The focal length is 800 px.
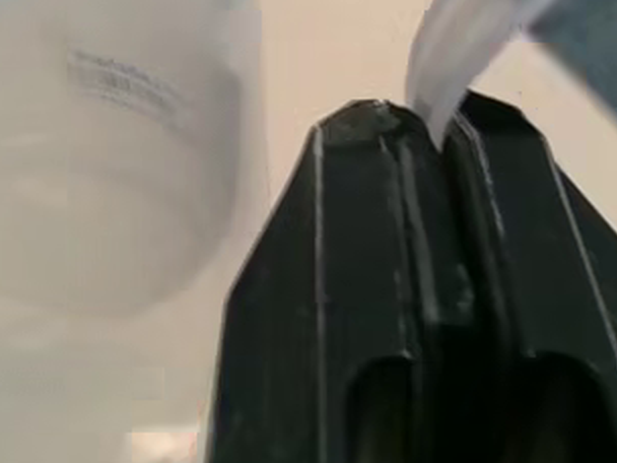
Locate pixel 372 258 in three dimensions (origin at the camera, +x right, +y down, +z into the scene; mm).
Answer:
(5, 2, 62)

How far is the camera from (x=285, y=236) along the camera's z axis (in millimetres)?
64

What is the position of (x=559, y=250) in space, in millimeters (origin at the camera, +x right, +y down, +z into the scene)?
(20, 1, 63)

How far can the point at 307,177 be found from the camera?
0.223 feet

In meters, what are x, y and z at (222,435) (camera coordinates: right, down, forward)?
(-0.006, 0.015, 0.060)

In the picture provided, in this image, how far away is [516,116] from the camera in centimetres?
7.3

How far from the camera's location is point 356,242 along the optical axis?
0.206ft

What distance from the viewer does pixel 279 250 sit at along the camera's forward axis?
63 millimetres

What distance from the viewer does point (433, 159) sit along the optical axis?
71 mm

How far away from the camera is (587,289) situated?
0.203 feet

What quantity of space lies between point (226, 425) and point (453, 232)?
0.079 feet

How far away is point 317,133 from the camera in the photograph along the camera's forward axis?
0.239ft

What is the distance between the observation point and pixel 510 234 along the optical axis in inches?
2.53
